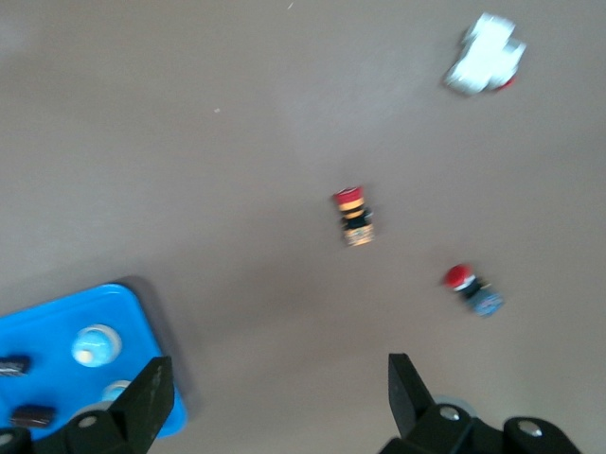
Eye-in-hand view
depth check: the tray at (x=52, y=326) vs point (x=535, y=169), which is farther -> the tray at (x=52, y=326)
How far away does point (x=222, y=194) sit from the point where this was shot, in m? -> roughly 0.529 m
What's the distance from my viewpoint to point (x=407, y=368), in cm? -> roughly 13.3 cm
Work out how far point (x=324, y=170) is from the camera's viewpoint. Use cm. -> roughly 51.5 cm
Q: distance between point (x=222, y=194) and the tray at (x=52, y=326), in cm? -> roughly 35.7 cm
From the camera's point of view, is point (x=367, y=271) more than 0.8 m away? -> no
